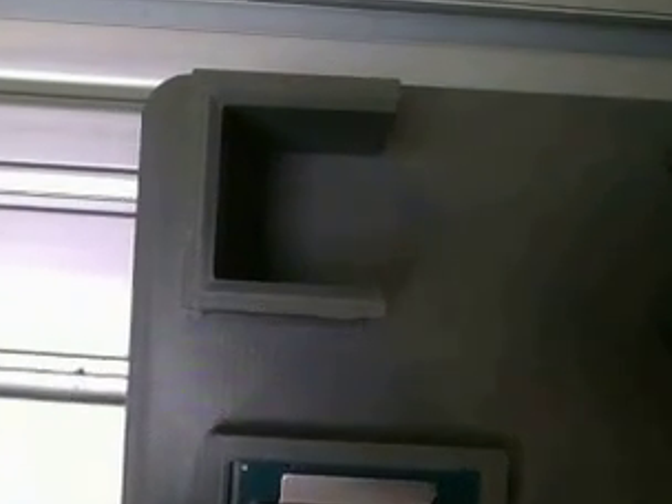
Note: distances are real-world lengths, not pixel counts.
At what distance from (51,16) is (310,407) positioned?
98mm

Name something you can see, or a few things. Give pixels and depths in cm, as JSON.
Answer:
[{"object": "grey recessed holder", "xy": [357, 449], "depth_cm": 16.4}]

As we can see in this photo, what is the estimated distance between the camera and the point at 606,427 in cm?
17.8

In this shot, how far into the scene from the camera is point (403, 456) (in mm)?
164

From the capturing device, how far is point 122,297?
18.1cm

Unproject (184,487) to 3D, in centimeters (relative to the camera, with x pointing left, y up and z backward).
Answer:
(3.0, -4.7, -17.1)

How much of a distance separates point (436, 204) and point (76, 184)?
0.246ft

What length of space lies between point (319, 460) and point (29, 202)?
82 mm

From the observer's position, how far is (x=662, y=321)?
18.0 centimetres

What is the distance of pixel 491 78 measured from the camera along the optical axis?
0.614 feet

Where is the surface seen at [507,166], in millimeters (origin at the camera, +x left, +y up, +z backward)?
(-34, 17, -181)

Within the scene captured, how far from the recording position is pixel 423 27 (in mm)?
190

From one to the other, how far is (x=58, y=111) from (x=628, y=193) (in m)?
0.119

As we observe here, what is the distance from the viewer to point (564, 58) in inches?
7.42

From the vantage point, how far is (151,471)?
0.171 meters
